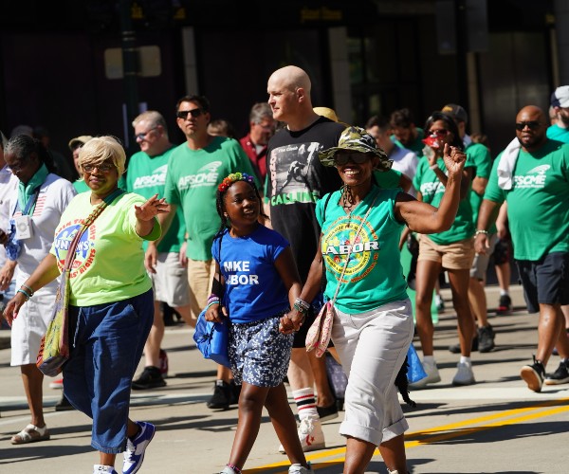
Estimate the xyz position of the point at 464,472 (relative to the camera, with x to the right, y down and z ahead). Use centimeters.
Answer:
(93, 122, 1462)

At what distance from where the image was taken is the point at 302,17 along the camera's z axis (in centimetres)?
4531

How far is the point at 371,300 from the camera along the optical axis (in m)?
13.5

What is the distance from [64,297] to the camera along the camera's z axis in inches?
573

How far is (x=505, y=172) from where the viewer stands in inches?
798

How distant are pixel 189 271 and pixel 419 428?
167 inches

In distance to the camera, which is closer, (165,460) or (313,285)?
(313,285)

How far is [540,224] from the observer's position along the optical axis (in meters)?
19.9

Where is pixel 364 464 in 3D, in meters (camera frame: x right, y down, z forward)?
(0.37, 1.06, 13.13)

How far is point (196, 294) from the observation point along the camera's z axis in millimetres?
21109

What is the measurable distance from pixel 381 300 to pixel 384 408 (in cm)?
52

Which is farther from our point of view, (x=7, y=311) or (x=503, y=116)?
(x=503, y=116)

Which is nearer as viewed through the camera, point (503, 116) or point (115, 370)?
point (115, 370)

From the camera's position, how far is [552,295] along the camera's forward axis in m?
19.9

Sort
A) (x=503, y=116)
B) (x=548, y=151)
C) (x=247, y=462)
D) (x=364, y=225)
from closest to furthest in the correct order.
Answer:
(x=364, y=225) → (x=247, y=462) → (x=548, y=151) → (x=503, y=116)

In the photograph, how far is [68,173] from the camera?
89.3 feet

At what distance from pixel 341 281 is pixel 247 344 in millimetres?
1143

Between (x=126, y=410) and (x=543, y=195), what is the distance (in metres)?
6.19

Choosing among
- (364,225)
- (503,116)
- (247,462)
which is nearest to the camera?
(364,225)

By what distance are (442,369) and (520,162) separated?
330 centimetres

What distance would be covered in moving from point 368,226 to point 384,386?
0.78 metres

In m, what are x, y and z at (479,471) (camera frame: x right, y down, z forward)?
(1.01, 1.22, 14.61)

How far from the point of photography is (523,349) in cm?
2475
